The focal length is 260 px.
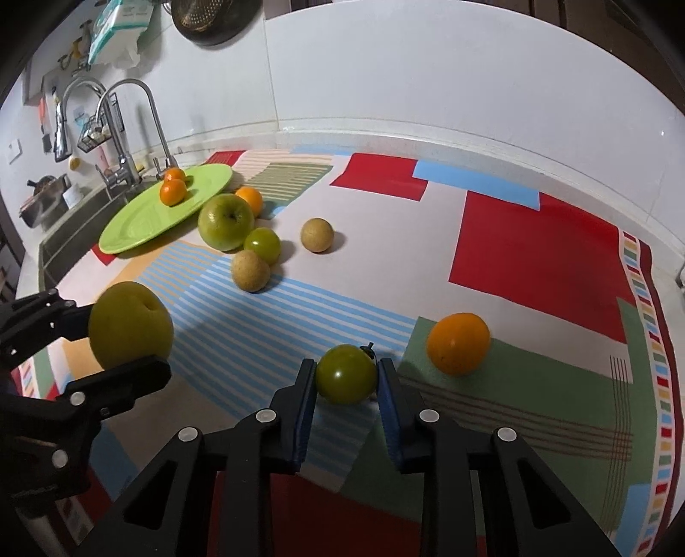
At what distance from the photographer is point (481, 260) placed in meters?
0.19

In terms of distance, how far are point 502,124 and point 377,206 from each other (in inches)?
7.72

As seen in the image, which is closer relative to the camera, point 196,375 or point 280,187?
point 196,375

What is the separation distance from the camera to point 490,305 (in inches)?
6.30

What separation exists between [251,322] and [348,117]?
0.31 metres

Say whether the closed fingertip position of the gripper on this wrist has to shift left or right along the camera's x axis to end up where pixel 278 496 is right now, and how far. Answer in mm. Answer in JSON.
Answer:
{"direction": "left", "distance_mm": 33}

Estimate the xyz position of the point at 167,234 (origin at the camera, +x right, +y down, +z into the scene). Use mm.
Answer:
(-209, -70, 250)

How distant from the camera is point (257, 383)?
0.13 m

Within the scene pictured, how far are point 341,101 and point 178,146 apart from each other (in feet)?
1.43

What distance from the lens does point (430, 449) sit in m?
0.07

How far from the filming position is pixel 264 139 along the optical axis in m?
0.37

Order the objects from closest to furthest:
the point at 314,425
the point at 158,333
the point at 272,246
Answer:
the point at 158,333 → the point at 314,425 → the point at 272,246

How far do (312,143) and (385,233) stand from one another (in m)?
0.23

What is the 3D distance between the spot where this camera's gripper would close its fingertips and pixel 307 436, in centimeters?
4.9

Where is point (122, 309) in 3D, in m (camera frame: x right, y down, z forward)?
(-0.096, 0.006, 0.083)

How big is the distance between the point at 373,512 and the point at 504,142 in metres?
0.37

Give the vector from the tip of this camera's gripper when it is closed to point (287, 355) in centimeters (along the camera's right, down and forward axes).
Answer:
(-3.5, -0.2, 1.6)

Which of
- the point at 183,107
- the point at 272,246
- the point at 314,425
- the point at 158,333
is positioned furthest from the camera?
the point at 183,107

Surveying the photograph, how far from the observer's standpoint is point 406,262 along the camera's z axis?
0.630ft

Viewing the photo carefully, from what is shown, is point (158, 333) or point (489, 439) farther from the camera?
point (158, 333)

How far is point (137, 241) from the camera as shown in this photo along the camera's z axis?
217mm

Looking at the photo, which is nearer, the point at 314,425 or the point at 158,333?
the point at 158,333

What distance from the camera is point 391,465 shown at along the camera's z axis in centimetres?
10.3

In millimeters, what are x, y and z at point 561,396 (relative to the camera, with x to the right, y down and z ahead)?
(129, 60, 110)

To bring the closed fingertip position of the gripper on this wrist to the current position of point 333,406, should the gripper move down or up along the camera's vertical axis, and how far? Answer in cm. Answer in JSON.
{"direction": "down", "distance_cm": 2.0}

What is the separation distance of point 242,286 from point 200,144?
473 millimetres

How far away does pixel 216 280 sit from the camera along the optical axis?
19.2 cm
